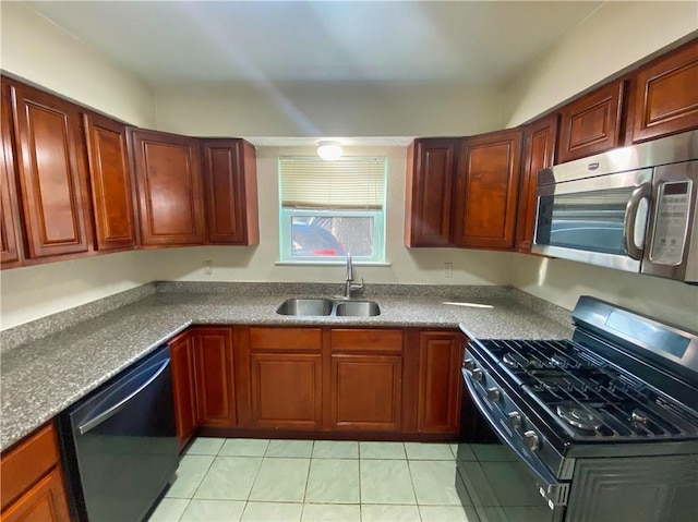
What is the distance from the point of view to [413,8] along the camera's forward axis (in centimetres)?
142

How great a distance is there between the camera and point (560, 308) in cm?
200

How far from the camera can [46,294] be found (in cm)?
176

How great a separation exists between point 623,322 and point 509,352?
50cm

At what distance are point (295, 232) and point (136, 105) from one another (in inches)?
55.5

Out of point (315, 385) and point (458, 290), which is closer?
point (315, 385)

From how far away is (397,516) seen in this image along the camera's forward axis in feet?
5.49

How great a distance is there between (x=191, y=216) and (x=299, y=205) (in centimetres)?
84

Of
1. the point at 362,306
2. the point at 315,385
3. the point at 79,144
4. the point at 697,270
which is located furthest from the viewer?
the point at 362,306

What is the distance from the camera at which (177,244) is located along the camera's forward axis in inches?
89.4

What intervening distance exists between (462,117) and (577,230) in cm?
130

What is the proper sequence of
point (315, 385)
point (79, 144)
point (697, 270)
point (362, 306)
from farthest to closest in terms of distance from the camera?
point (362, 306)
point (315, 385)
point (79, 144)
point (697, 270)

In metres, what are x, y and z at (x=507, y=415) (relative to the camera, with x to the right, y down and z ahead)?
(0.61, 0.59, 1.21)

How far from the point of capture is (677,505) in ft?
3.21

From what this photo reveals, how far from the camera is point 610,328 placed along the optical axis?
1.47m

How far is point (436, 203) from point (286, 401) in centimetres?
177

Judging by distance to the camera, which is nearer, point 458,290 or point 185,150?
point 185,150

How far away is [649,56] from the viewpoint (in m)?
1.18

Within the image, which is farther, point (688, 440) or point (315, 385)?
point (315, 385)

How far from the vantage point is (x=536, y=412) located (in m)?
1.07

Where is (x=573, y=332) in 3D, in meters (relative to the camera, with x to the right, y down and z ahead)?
(1.27, 0.41, 1.80)

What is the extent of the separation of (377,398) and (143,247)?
73.7 inches

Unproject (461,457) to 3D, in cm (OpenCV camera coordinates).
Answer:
(60, 104, 168)
